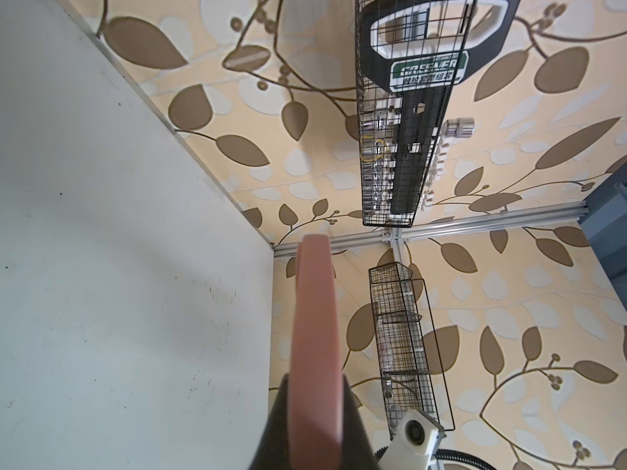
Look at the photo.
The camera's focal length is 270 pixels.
From the viewpoint of this photo, pixel (200, 407) is 0.457 metres away.
Between pixel (330, 392) and pixel (623, 93), the object deeper in the scene is pixel (623, 93).
From the viewpoint of this photo, pixel (506, 250) is 0.806 metres away.
Checking pixel (411, 208) against pixel (382, 60), the farther from the camera turns out to be pixel (411, 208).
